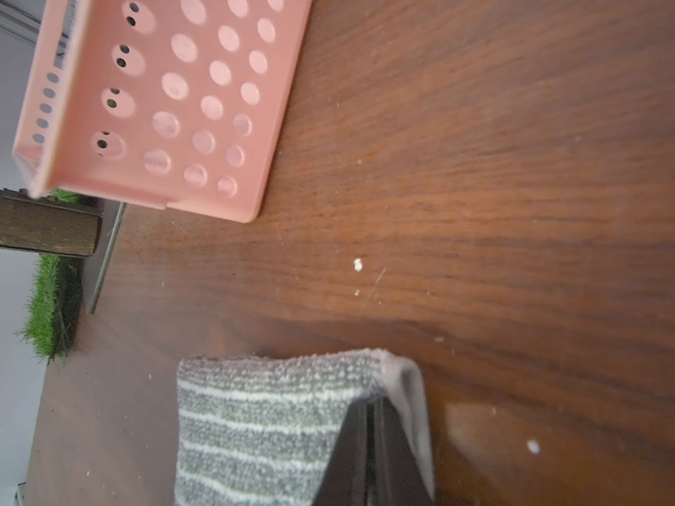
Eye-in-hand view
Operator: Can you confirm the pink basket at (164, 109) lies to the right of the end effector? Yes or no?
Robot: No.
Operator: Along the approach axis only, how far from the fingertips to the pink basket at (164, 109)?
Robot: Looking down the gripper's axis, the fingertips are behind the pink basket at (164, 109) by 6.8 cm.
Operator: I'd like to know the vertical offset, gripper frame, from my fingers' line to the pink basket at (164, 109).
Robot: Looking through the wrist camera, the vertical separation between the gripper's forward line and the pink basket at (164, 109) is 8.6 cm up.
